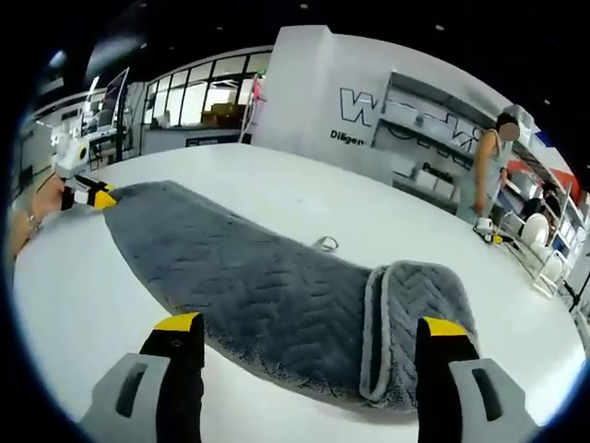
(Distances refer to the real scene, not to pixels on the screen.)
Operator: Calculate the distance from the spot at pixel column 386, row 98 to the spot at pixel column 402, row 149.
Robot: 0.72 metres.
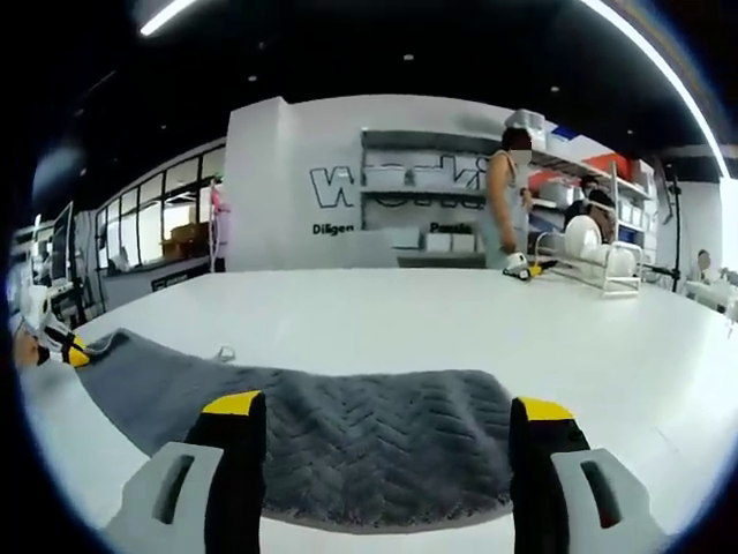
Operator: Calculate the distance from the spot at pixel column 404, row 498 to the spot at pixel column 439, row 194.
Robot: 2.72 metres.
